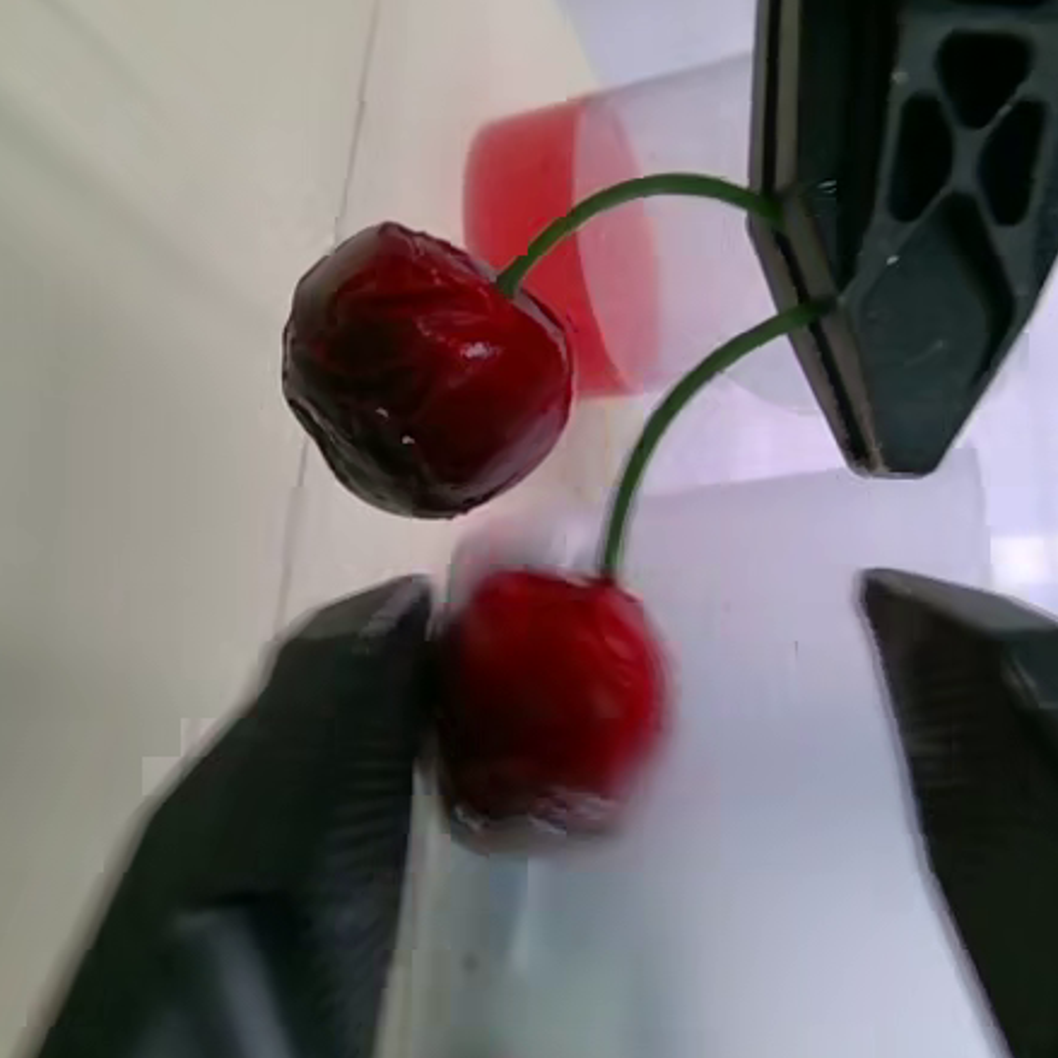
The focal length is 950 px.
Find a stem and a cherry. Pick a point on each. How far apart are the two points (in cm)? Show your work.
Stem: pixel (767, 210), depth ≈ 9.3 cm
Cherry: pixel (425, 379), depth ≈ 9.4 cm
Offset in the image plane ≈ 3.8 cm
Depth offset = 9.4 - 9.3 = 0.1 cm
Straight-line distance = √(offset in the image plane² + depth offset²) = √(3.8² + 0.1²) = 3.8 cm
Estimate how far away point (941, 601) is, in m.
0.090
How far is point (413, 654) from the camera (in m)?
0.094
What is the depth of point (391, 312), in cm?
9.5
